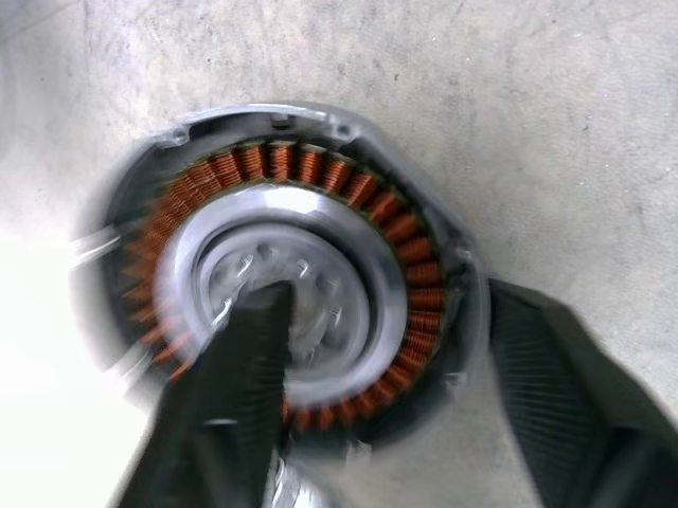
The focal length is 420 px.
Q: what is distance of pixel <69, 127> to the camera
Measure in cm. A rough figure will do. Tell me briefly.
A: About 13 cm.
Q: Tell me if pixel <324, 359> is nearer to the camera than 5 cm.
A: no
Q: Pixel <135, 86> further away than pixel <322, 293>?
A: yes
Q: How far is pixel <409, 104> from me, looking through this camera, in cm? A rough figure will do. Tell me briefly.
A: I'd estimate 10 cm.
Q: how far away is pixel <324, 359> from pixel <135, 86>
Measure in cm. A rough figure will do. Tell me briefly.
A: It comes to 10 cm.
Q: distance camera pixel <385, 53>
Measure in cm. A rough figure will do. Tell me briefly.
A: Its depth is about 10 cm.
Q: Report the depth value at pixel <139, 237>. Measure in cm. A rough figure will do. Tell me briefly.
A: It's roughly 11 cm from the lens.
